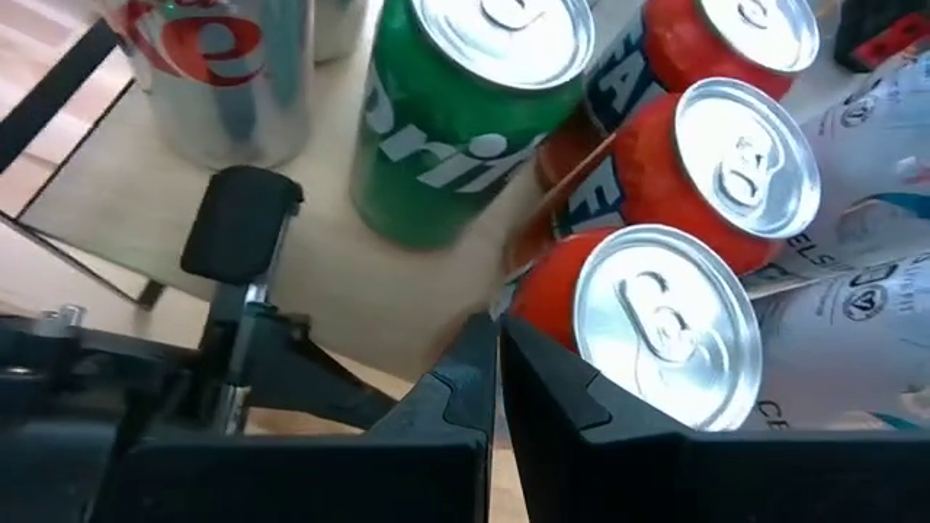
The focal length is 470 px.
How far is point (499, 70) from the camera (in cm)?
12.2
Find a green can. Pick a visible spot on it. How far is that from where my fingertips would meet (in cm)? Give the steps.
Where the fingertips would meet: at (508, 337), depth ~ 10.9 cm
Green can: at (480, 60), depth ~ 12.1 cm
Forward = object depth - fingertip depth = 12.1 - 10.9 = 1.2 cm
Right of the fingertips ~ -0.6 cm
Down from the fingertips ~ -6.9 cm
Total distance = sqrt(forward**2 + right**2 + down**2) = sqrt(1.2**2 + (-0.6)**2 + (-6.9)**2) = 7.0 cm
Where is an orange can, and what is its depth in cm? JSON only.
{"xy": [689, 41], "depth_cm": 16.2}
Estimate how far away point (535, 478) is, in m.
0.077
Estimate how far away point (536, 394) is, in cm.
7.4
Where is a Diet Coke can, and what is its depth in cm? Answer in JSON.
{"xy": [218, 51], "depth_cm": 13.9}
